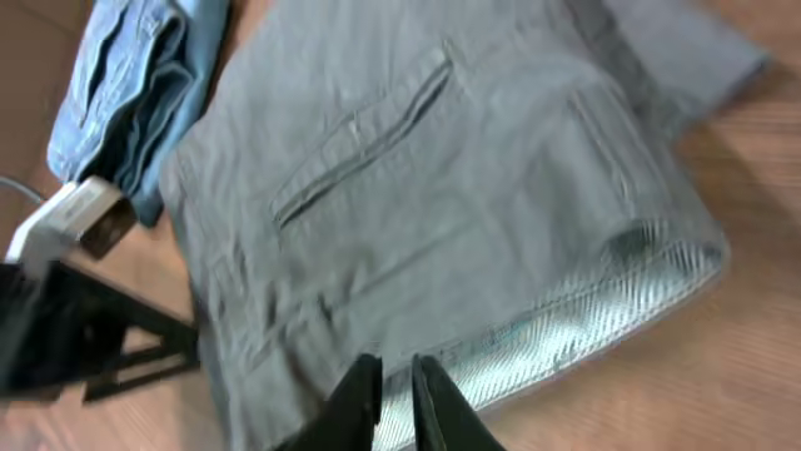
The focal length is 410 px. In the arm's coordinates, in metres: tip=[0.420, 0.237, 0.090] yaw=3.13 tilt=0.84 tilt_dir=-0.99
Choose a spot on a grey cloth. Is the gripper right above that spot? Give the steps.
Grey cloth: pixel (432, 199)
Going straight down, the gripper lands at: (508, 351)
Error right in the picture ≈ -0.037 m
Error up in the picture ≈ 0.072 m
Picture right, in the arm's axes = (cos(yaw), sin(yaw)) = (cos(3.13), sin(3.13)) = (-1.000, 0.012)
Picture up, in the arm's axes = (-sin(yaw), cos(yaw)) = (-0.012, -1.000)
Move = error right × picture right + error up × picture up = -0.037 × (-1.000, 0.012) + 0.072 × (-0.012, -1.000) = (0.036, -0.072) m
New position = tip + move = (0.420, 0.237) + (0.036, -0.072) = (0.456, 0.165) m
Length of the move = √(0.036² + (-0.072)²) = 0.080 m
Lined up (within 0.02 m)? 0.080 ≥ 0.02, so no
